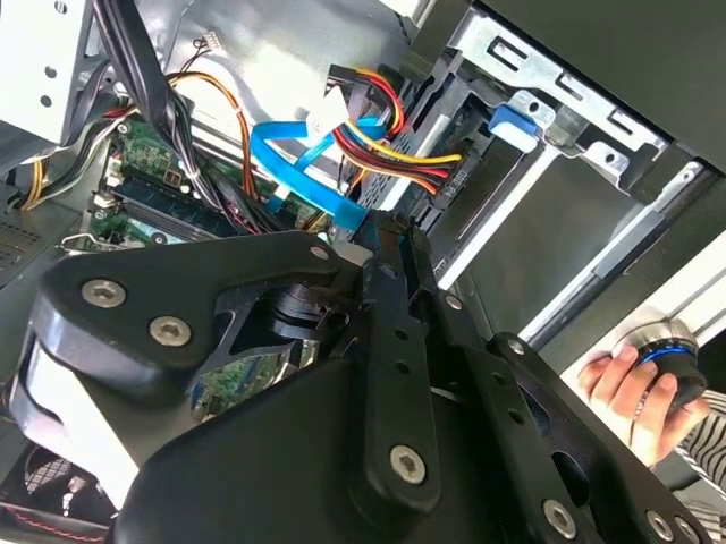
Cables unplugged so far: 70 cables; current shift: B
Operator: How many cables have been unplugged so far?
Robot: 70 cables
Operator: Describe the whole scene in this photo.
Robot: A black gripper with metal bolts reaches into an open computer case containing a green circuit board, bundles of colourful wires and a flat blue cable. At the right, a person's hand is holding a round black and silver object with a blue ring.
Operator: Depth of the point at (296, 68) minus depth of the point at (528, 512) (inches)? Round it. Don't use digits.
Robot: Nine inches.
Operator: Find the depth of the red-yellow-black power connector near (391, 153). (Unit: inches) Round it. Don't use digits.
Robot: Seven inches.
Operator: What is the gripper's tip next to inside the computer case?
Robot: The gripper's tip is next to the flat blue cable.
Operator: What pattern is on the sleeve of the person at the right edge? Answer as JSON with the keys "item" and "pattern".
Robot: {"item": "sleeve", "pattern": "striped"}
